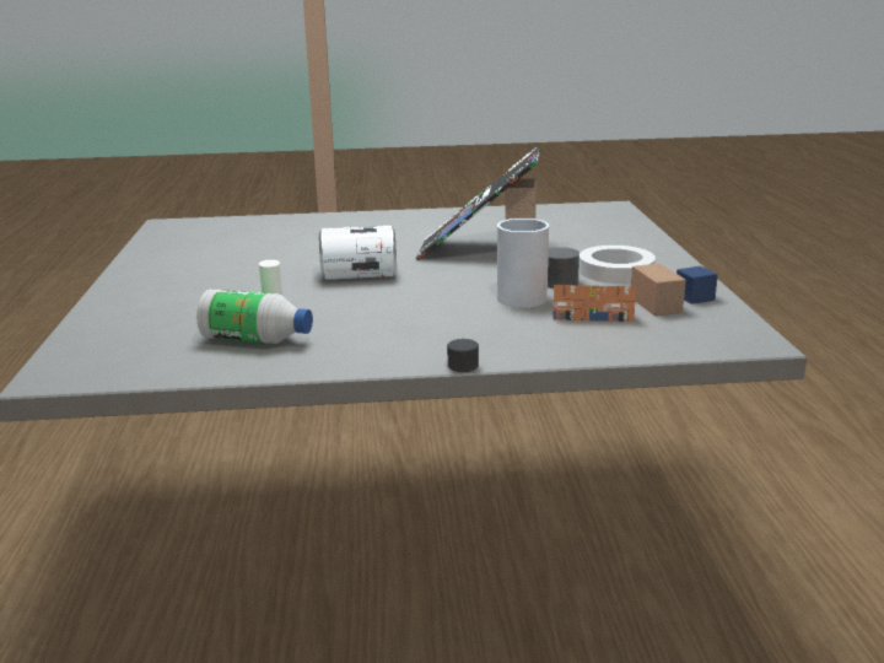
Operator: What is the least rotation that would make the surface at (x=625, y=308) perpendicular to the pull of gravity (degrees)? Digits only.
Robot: 90
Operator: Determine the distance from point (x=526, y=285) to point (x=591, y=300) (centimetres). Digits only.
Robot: 9.4
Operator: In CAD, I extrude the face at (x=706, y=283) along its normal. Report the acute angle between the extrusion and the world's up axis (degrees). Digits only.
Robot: 89
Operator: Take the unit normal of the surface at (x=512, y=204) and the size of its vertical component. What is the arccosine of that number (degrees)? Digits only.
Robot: 90
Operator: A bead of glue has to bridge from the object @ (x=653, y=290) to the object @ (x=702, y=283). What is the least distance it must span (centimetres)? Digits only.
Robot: 2.1
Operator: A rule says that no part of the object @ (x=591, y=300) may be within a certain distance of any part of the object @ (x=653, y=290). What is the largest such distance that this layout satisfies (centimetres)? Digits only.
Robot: 2.2
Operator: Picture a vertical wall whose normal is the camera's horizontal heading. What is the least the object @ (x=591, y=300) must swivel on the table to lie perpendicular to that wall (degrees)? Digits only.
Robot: 83
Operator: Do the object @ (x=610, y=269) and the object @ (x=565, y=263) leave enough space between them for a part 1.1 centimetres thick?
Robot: yes
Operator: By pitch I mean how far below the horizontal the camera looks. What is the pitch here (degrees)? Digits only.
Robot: 22
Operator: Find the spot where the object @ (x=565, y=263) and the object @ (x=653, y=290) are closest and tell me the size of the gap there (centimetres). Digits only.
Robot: 8.4
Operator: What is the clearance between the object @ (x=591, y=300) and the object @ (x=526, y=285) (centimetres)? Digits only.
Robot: 2.6
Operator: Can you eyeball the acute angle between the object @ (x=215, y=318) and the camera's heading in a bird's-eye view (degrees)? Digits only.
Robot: 75
